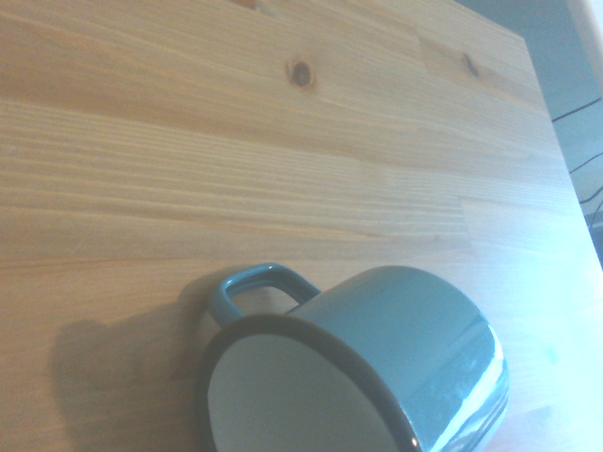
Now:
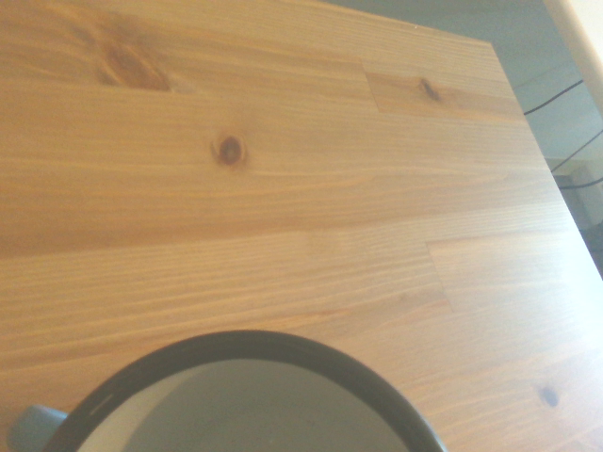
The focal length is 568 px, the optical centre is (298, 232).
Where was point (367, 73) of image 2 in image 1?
[419, 36]
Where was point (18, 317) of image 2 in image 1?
[118, 171]
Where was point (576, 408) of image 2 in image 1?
[573, 370]
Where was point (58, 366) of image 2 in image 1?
[149, 222]
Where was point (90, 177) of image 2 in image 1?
[184, 65]
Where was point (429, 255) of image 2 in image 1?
[460, 208]
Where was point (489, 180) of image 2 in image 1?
[514, 156]
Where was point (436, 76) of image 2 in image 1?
[476, 54]
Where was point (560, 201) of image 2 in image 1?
[570, 189]
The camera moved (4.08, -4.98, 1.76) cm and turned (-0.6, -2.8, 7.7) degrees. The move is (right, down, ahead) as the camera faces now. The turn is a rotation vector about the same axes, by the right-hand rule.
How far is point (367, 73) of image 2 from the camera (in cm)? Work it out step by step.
Match in image 1: (419, 36)
Lens distortion: small
Without the rotation = (419, 36) rotated by (0.6, 2.8, -7.7) degrees = (420, 11)
Parallax in y = 11 − 73 = -62 px
Pixels from centre = 11 − 232 = -221 px
Depth = (focal length × move down − pixels from centre × move ahead) / parallax = (568 × (-4.98) − (-221) × 1.76) / (-62) = (-2828.64 − (-388.96)) / (-62) = -2439.68 / (-62) = 39.3 cm
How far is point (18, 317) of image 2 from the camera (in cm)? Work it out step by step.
Match in image 1: (118, 171)
Lens distortion: small
Without the rotation = (118, 171) rotated by (0.6, 2.8, -7.7) degrees = (141, 188)
Parallax in y = 188 − 317 = -129 px
Pixels from centre = 188 − 232 = -44 px
Depth = (focal length × move down − pixels from centre × move ahead) / parallax = (568 × (-4.98) − (-44) × 1.76) / (-129) = (-2828.64 − (-77.44)) / (-129) = -2751.2 / (-129) = 21.3 cm
